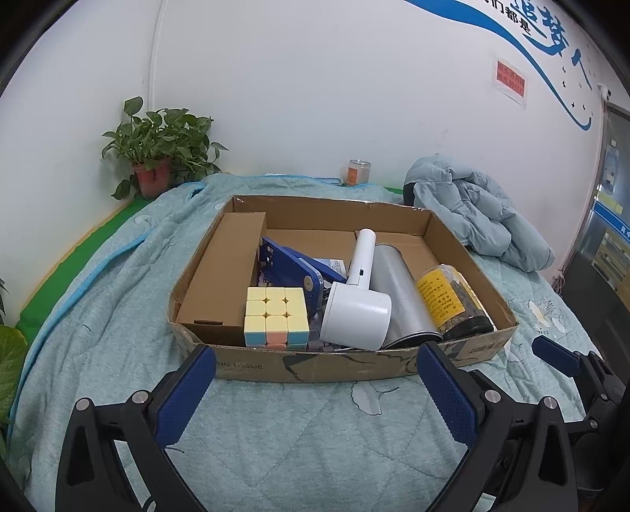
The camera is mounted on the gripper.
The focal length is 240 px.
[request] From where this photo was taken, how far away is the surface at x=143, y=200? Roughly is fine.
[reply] 30 in
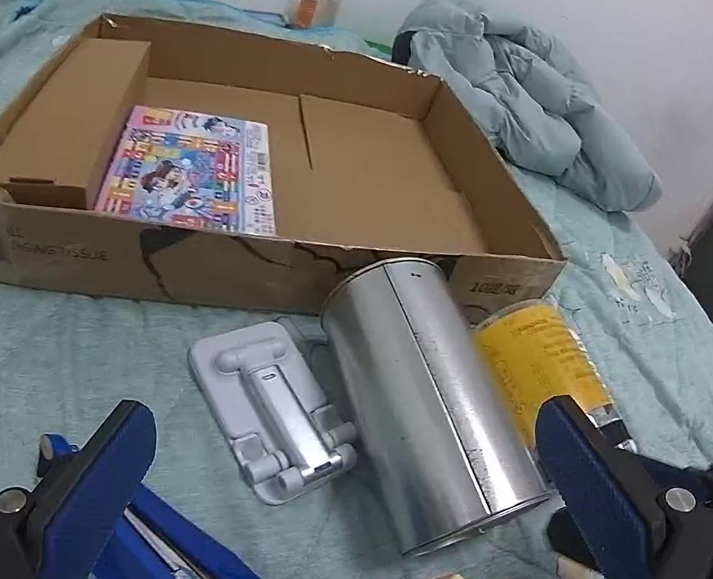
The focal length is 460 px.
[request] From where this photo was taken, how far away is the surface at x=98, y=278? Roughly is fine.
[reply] 11 in
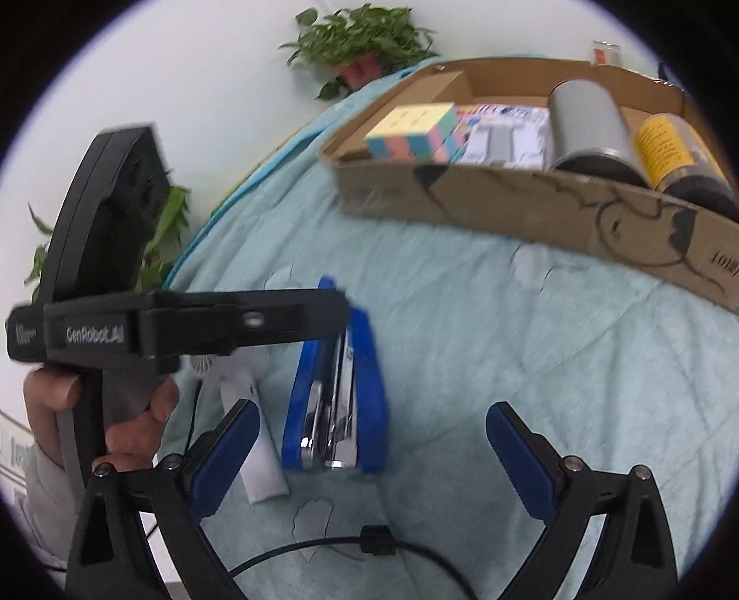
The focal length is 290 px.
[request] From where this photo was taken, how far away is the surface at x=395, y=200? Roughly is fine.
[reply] 10 in
